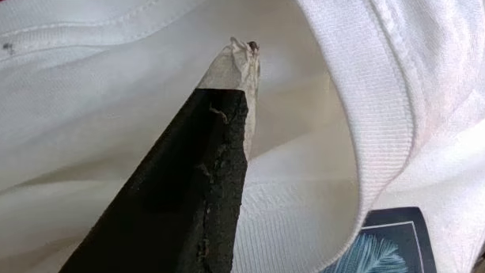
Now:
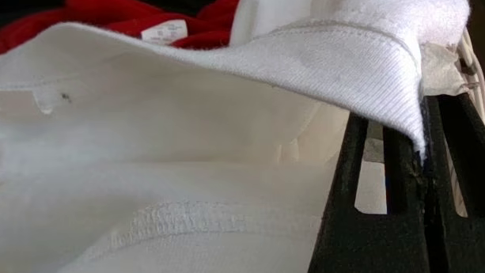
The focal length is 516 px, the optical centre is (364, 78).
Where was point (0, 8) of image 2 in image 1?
out of view
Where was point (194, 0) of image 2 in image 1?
out of view
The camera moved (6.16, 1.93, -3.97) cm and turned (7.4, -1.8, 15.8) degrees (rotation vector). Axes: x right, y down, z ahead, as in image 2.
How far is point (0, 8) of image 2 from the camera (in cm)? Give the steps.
Same point in image 1: out of view, so can't triangulate
Depth ≈ 27.8 cm
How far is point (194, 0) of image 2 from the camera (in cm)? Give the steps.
Same point in image 1: out of view, so can't triangulate
Depth ≈ 27.8 cm
